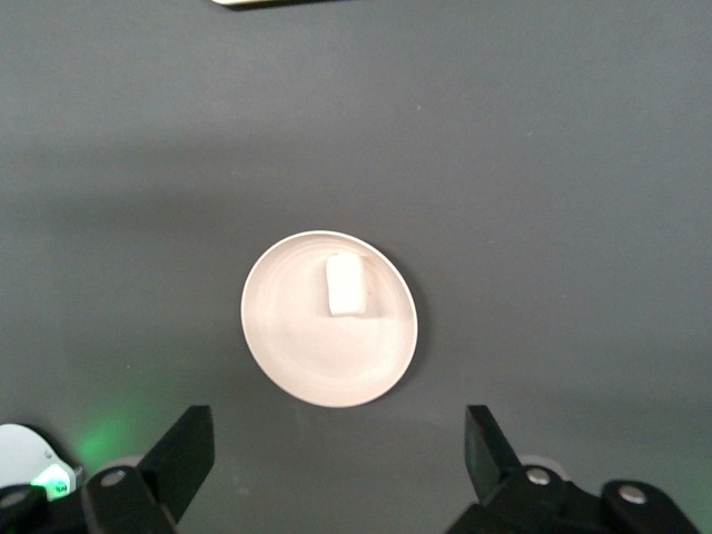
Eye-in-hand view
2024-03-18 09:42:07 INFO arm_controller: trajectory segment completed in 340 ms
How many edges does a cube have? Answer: A cube has 12 edges.
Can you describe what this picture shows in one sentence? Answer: A small white block-like object sits on a pale round plate on a plain grey surface, with black gripper fingers visible at the bottom.
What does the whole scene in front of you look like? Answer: I'm looking down at a mostly bare grey surface with a pale round plate on it, holding a small white object with rounded edges. My black gripper fingers reach in from the two bottom corners. A green light glows near the lower left, and the edge of something pale shows at the top.
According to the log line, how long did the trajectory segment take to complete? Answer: 340 ms
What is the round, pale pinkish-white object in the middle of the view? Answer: A plate
What's the distance from my viewpoint to the spot at x=346, y=285? Round it. Answer: 17 in
How far is the plate at x=313, y=357 from where the picture was taken? Round it. Answer: 19 in
